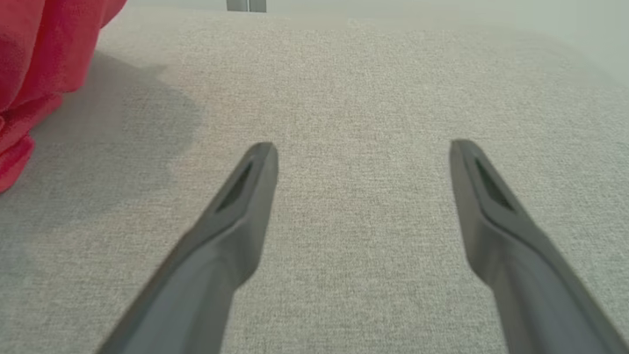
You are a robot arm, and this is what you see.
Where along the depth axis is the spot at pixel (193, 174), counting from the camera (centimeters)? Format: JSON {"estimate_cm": 27.1}
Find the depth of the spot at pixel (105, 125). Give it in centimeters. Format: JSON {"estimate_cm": 30.1}
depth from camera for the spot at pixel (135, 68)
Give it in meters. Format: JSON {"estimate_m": 0.351}
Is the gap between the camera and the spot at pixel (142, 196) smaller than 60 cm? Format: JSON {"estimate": true}
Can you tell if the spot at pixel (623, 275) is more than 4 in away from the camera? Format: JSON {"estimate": true}
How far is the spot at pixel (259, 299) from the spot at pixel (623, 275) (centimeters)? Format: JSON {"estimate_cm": 19.7}
